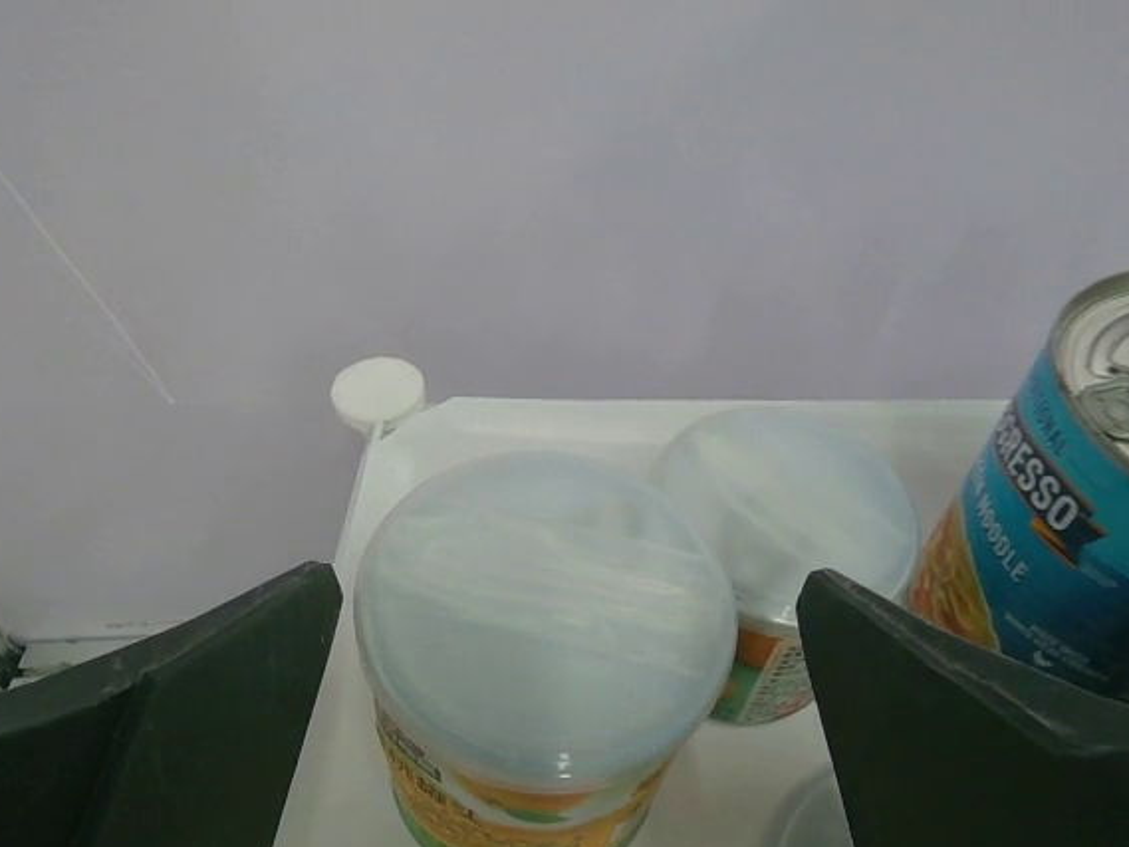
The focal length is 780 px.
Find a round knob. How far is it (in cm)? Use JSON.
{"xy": [377, 393], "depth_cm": 30.1}
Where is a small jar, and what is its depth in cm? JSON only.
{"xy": [534, 655], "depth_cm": 14.4}
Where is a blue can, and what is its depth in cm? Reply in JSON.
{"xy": [1110, 536], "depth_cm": 15.8}
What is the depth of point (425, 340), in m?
0.392
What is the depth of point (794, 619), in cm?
17.4
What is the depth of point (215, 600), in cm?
56.0
